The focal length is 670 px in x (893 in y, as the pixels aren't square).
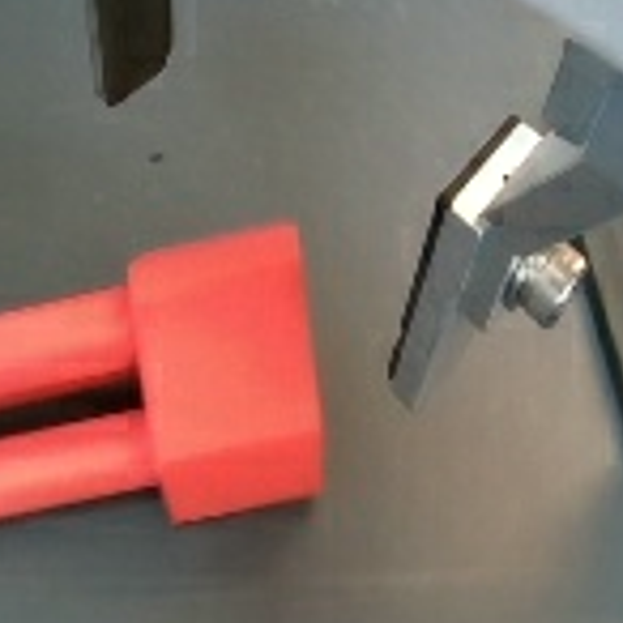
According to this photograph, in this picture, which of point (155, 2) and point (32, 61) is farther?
point (32, 61)

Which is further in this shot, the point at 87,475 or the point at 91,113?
the point at 91,113

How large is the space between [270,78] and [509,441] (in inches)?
5.46

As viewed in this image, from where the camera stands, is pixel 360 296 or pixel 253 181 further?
pixel 253 181

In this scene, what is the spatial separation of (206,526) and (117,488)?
0.085 ft

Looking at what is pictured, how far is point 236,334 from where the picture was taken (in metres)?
0.16

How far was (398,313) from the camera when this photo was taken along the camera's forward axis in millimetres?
218

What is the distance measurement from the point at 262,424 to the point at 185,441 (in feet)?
0.06

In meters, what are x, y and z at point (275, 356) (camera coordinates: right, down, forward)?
(-0.009, 0.008, 0.157)

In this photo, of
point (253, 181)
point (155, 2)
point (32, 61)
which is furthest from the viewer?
point (32, 61)

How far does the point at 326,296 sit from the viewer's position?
0.718 feet

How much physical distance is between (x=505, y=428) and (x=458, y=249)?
0.10 meters

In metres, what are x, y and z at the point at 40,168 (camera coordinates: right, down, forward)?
(-0.100, -0.040, 0.238)

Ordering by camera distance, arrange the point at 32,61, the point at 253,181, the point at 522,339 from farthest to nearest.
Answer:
1. the point at 32,61
2. the point at 253,181
3. the point at 522,339

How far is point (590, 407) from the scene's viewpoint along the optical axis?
0.676ft

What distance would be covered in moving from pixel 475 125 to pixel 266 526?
144 millimetres

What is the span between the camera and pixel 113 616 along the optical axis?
16.6cm

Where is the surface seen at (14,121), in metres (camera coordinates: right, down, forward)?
(-0.115, -0.056, 0.249)

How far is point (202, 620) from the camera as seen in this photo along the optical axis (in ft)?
0.55

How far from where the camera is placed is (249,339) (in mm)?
156

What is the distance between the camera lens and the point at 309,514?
0.18 metres

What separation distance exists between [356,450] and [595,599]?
0.07 metres

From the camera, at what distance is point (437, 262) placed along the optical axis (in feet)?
0.40
